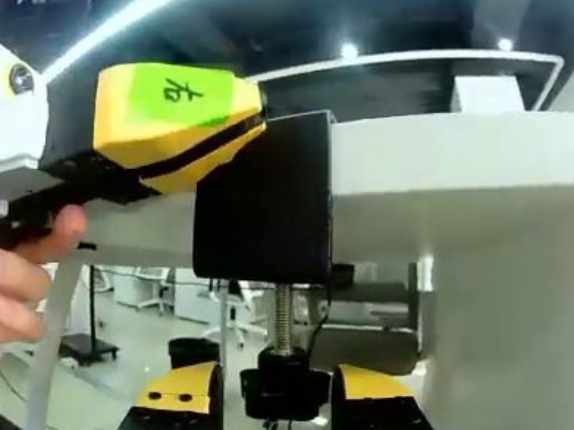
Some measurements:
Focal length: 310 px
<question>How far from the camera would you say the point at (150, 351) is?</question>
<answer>184.6 centimetres</answer>
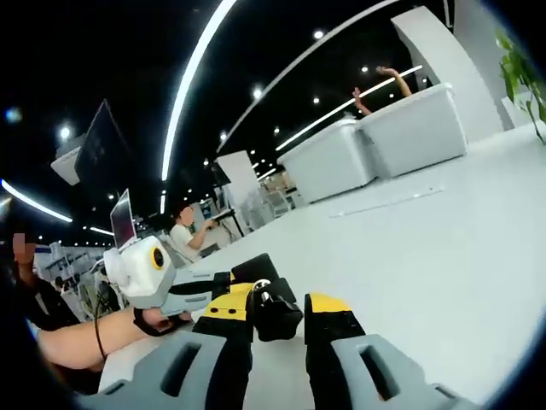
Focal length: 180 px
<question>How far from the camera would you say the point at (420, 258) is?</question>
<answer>13.3 centimetres</answer>
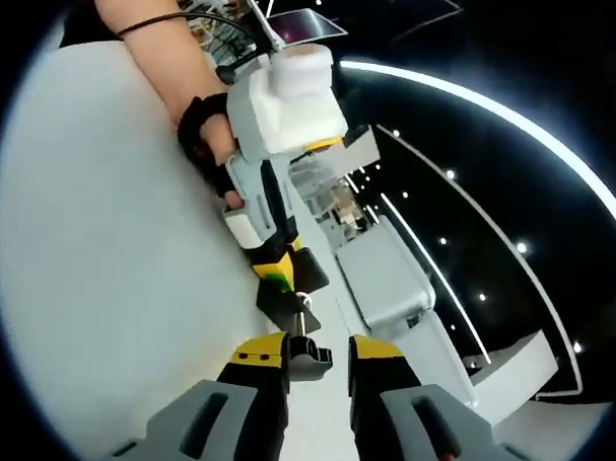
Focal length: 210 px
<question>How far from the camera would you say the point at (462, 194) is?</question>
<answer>262.2 centimetres</answer>
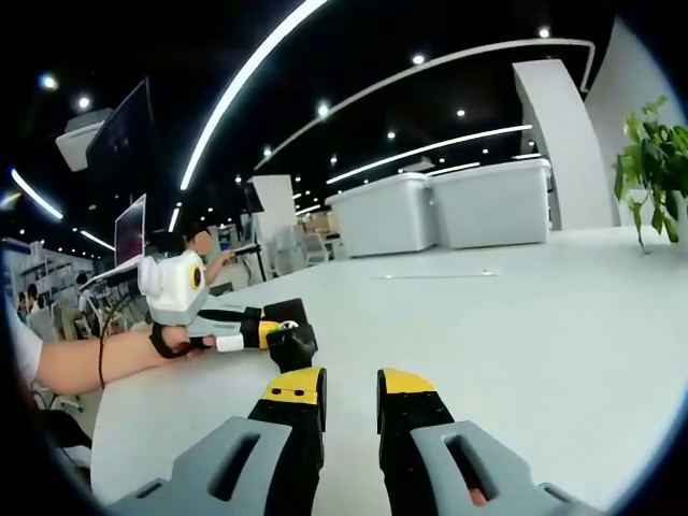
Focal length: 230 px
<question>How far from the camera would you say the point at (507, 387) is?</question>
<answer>11.0 centimetres</answer>
